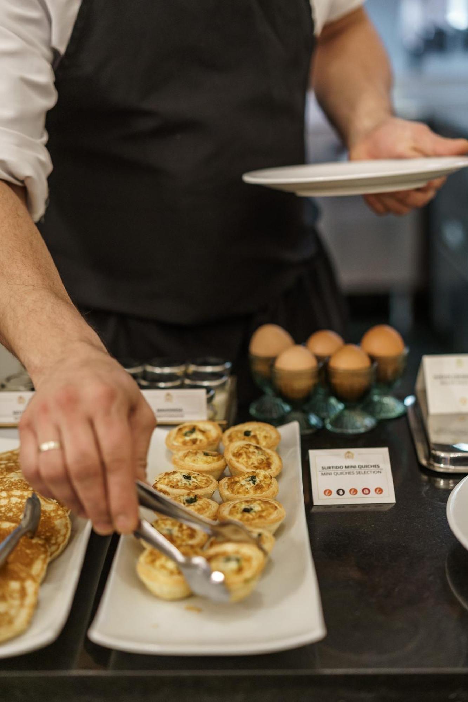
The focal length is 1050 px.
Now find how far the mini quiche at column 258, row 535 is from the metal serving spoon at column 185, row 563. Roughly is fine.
9 centimetres
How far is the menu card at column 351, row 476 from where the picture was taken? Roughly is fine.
107 centimetres
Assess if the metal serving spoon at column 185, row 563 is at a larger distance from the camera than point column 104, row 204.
no
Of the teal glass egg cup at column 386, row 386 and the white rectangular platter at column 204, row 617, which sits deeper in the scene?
the teal glass egg cup
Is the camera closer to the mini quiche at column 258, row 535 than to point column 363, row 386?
yes
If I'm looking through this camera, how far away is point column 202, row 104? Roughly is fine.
129 centimetres
